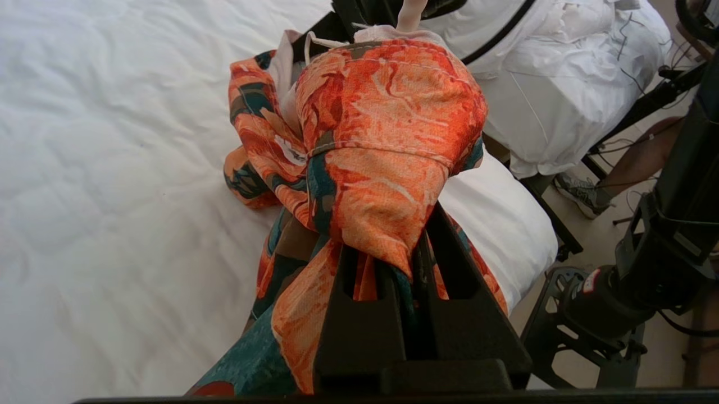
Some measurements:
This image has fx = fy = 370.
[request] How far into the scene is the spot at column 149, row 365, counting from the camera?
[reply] about 13.0 in
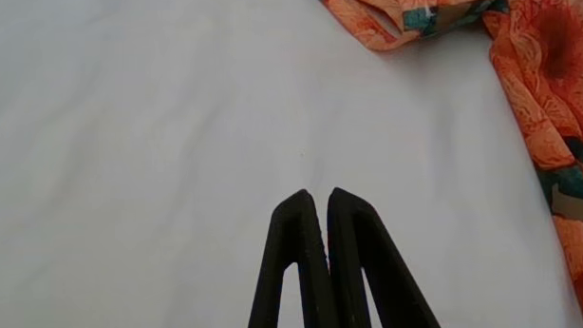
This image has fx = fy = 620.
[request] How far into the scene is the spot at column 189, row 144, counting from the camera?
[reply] about 13.1 in
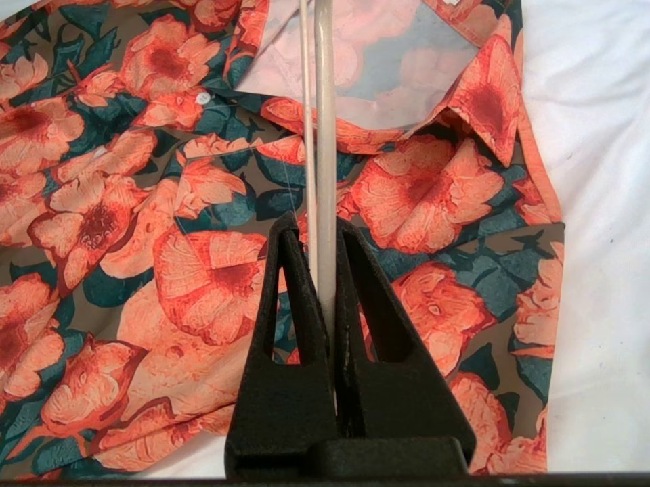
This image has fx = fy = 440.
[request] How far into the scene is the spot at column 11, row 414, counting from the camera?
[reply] about 10.7 in
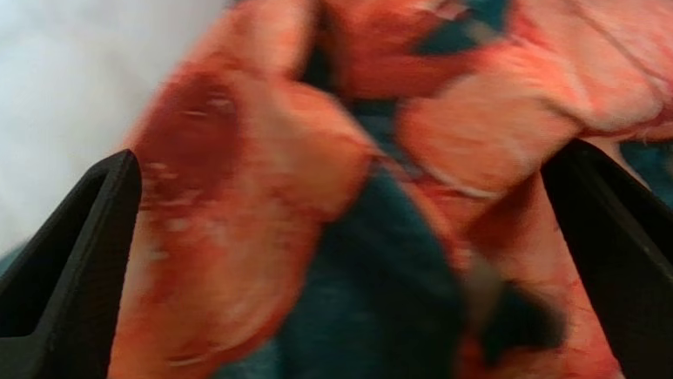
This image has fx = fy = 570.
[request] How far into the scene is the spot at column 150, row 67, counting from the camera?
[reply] about 8.0 in
